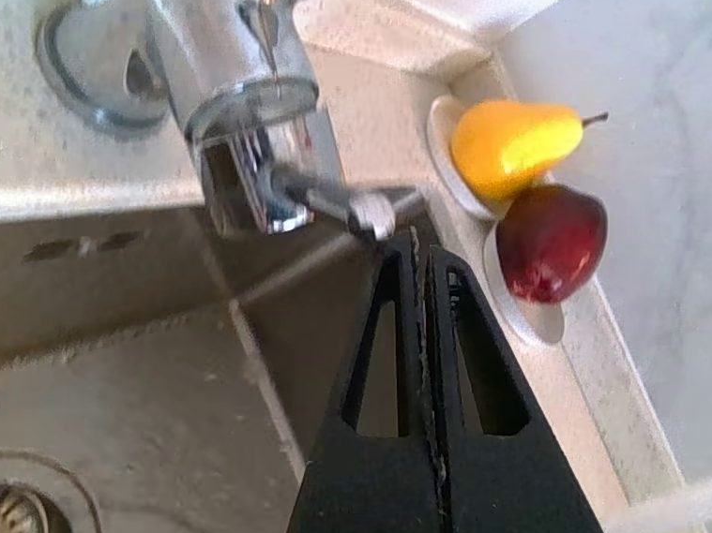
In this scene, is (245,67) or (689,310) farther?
(689,310)

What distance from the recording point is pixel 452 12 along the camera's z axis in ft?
1.484

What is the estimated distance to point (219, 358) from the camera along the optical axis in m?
0.527

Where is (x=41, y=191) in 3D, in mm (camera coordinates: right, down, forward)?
(-102, -24, 198)

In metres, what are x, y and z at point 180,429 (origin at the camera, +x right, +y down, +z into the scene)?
(-0.136, 0.126, 0.468)

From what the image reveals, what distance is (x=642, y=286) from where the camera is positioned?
499mm

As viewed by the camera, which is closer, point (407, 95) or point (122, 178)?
point (122, 178)

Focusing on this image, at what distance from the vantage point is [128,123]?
0.762 ft

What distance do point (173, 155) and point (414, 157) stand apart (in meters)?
0.253

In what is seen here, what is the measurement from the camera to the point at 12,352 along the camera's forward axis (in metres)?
0.373

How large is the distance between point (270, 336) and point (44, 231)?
0.329 metres

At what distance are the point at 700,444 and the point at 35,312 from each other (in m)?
0.494

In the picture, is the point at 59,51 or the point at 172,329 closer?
the point at 59,51

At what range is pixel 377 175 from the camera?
41.5 cm

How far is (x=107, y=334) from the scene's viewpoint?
0.445m

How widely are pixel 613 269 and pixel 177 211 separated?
1.242 ft

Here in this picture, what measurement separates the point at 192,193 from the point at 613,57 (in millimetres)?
394

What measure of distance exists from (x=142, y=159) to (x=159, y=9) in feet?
0.183

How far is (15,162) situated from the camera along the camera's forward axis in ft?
0.646

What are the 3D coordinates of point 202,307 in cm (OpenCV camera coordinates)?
(-13.1, 3.5, 52.1)

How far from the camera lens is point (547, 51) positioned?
52.5cm
